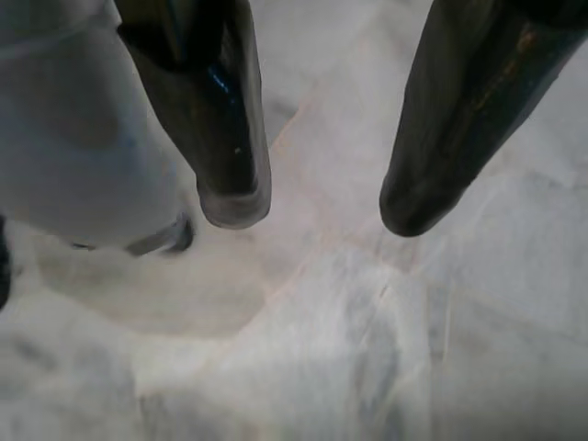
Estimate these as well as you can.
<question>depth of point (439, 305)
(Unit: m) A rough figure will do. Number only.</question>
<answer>0.64</answer>
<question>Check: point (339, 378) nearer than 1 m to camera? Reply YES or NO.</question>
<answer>YES</answer>
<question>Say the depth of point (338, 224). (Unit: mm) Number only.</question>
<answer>643</answer>
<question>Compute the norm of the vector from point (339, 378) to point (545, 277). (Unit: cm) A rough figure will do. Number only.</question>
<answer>41</answer>
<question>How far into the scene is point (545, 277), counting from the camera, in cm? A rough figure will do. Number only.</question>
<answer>66</answer>
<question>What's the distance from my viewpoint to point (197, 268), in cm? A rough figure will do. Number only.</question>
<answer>62</answer>
